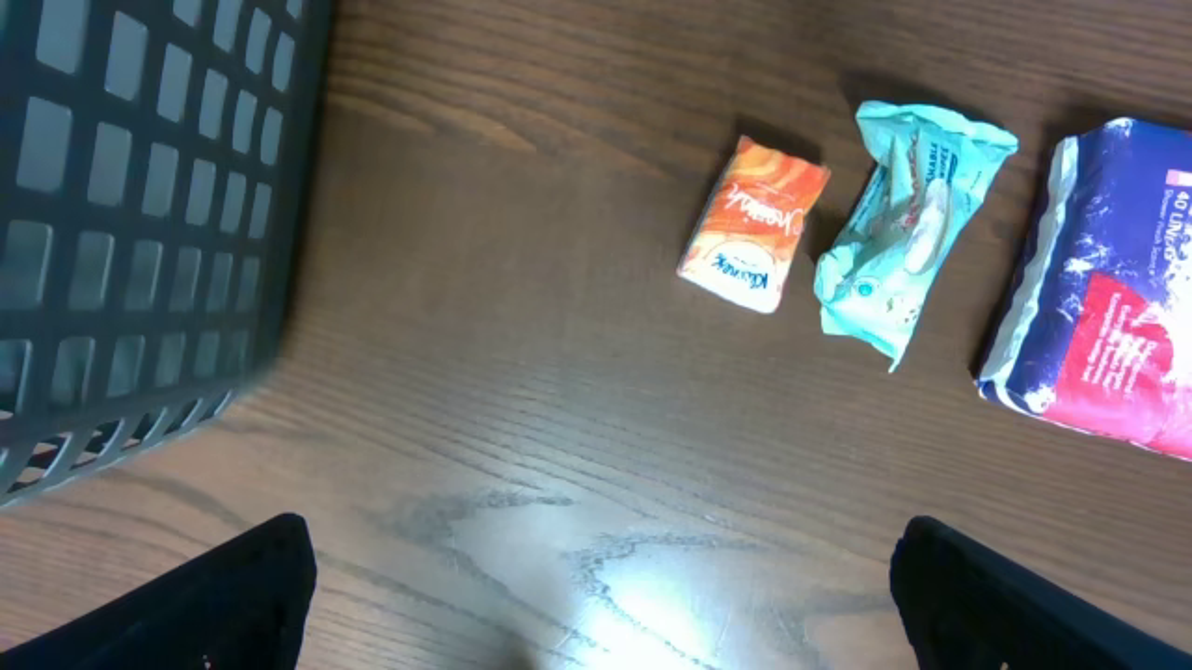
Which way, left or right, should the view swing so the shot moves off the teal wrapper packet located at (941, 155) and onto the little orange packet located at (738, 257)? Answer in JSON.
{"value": "left"}
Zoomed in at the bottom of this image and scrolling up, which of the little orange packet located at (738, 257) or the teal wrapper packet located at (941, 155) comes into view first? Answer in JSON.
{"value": "the little orange packet"}
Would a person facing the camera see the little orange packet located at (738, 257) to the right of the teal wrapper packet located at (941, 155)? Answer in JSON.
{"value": "yes"}
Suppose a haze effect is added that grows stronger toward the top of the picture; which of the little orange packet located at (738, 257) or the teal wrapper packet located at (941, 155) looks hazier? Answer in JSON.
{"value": "the teal wrapper packet"}
